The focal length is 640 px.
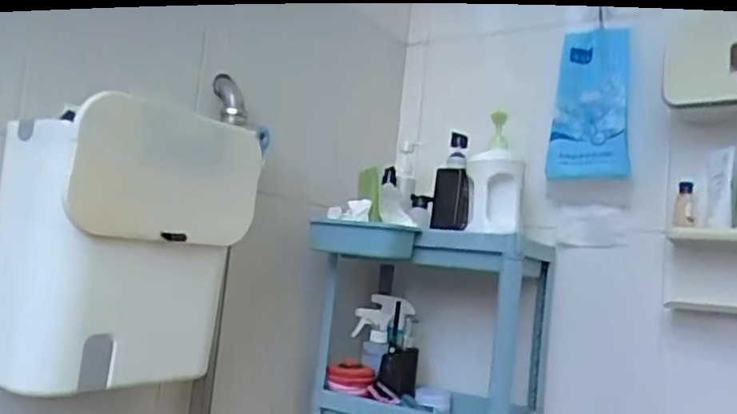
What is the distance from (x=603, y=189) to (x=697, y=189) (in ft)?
0.498

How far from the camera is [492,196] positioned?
112.9 centimetres

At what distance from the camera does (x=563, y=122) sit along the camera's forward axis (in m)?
1.213

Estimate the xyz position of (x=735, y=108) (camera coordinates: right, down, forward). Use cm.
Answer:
(61.0, -16.4, 106.0)

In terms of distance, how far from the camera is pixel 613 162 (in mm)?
1147

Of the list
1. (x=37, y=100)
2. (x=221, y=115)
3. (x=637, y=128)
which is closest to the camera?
(x=37, y=100)

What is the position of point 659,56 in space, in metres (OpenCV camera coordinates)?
(0.567, -0.293, 1.238)

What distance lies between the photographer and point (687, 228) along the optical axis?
3.390 ft

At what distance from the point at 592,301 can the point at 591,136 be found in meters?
0.306

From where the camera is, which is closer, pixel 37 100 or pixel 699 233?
pixel 37 100

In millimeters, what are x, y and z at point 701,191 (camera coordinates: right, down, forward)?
(565, -26, 1080)

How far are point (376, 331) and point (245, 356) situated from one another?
309mm

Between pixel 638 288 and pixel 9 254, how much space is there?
3.263 feet

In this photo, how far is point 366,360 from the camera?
120.5 cm

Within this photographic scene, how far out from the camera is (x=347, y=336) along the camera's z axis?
1.224 meters

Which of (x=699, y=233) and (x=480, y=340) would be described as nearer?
(x=699, y=233)

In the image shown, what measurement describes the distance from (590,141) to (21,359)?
97.5 centimetres

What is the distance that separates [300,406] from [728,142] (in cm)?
86.2

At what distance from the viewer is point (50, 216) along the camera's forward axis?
661mm

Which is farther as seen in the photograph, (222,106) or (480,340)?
(480,340)

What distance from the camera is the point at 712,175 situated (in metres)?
1.079

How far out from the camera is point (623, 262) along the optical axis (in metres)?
1.158

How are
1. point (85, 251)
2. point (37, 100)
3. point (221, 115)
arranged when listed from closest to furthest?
point (85, 251) → point (37, 100) → point (221, 115)
